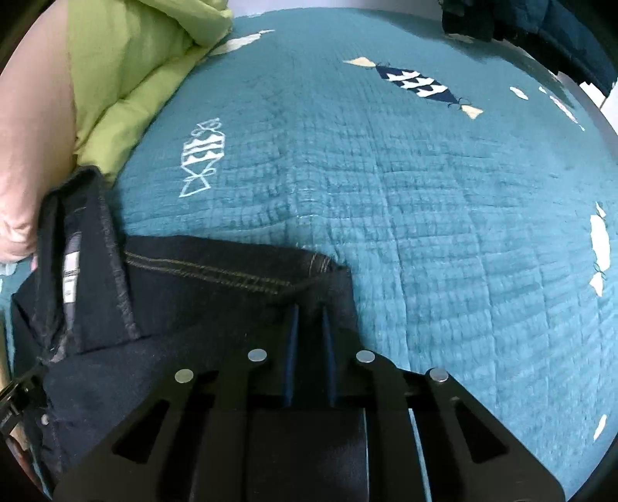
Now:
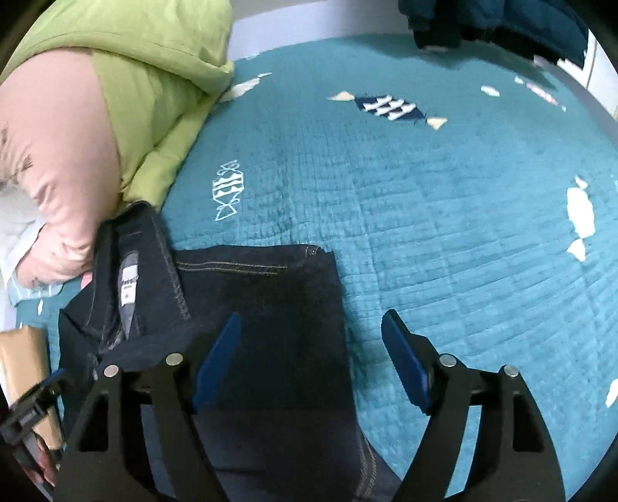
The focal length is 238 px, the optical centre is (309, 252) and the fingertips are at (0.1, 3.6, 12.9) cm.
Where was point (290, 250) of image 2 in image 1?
[285, 258]
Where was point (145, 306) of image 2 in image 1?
[85, 312]
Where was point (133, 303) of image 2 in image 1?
[74, 304]
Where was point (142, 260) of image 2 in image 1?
[83, 248]
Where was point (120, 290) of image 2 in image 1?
[63, 283]
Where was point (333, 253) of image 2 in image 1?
[347, 265]
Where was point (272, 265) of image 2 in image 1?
[255, 276]
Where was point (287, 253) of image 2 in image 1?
[280, 261]
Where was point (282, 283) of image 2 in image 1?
[272, 305]
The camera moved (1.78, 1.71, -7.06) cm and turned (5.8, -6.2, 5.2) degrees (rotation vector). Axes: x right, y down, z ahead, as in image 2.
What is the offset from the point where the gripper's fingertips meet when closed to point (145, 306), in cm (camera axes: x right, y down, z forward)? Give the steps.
Match in image 1: (85, 312)
Lens distortion: too large to triangulate
Depth by eye ≈ 20.0 cm
Right of the camera ≈ -17.0 cm
Down from the camera ≈ 5.7 cm
From the fingertips = (right, down, depth) - fingertips = (-17.0, 5.7, 20.0) - (0.1, 3.6, 12.9) = (-17.1, 2.1, 7.1) cm
Would the fingertips close on that exact spot? no
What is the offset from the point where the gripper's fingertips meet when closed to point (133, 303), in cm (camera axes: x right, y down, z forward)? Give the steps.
Match in image 1: (74, 304)
Lens distortion: too large to triangulate
Depth by eye ≈ 20.8 cm
Right of the camera ≈ -19.6 cm
Down from the camera ≈ 5.8 cm
From the fingertips = (right, down, depth) - fingertips = (-19.6, 5.8, 20.8) - (0.1, 3.6, 12.9) = (-19.7, 2.2, 7.9) cm
Would the fingertips close on that exact spot? no
